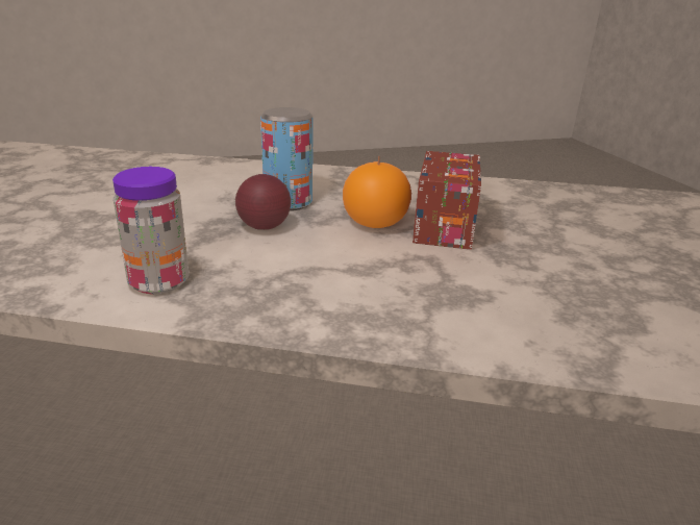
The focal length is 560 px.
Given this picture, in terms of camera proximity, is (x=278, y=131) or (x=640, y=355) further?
(x=278, y=131)

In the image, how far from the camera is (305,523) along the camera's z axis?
114.8cm

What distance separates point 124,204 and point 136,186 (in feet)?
0.073

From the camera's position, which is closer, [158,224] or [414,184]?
[158,224]

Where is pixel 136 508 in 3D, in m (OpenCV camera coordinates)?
(-0.451, 0.522, 1.155)

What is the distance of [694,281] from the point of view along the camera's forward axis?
1.946ft

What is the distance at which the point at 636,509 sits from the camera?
48.21 inches

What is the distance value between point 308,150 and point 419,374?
359mm

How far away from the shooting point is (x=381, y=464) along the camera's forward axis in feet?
4.261

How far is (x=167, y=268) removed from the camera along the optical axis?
0.515 meters

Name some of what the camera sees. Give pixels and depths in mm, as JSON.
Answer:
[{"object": "can", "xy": [289, 151], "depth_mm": 686}, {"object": "jar", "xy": [151, 229], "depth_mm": 492}, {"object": "ball", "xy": [263, 201], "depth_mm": 628}, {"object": "box", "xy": [447, 200], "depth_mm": 620}]

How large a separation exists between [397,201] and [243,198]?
17.8cm

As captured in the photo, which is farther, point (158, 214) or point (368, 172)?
point (368, 172)

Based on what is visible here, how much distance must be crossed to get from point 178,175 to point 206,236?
0.237m

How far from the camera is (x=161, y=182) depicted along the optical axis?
19.06 inches

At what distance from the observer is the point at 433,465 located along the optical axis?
130.4 cm

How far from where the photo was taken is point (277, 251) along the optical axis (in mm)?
620

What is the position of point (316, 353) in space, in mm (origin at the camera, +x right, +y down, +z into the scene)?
(-28, 75, 459)
